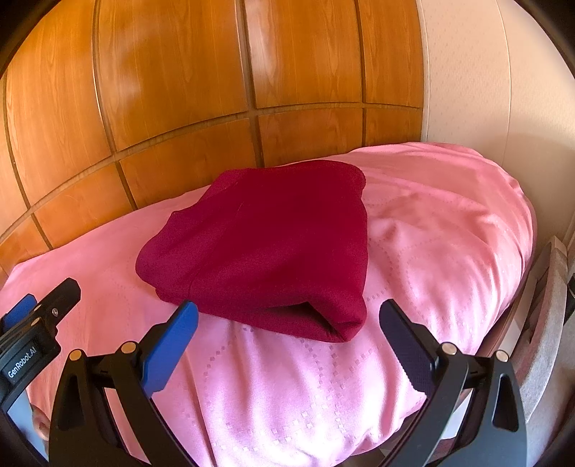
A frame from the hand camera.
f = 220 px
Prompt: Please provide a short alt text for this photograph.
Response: A dark red folded cloth item rests on a pink-covered bed between two black gripper fingers.

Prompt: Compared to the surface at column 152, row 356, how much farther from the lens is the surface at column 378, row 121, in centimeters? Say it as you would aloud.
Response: sixty-three centimetres

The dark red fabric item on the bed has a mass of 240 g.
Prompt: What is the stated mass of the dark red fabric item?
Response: 240 g

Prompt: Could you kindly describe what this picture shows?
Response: The picture shows a dark red fabric item lying on a pink bed cover in front of wooden panelling, with black gripper fingers with blue inner pads in the foreground.

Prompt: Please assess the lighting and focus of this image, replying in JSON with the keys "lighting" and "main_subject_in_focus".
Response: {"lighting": "bright", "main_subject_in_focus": true}

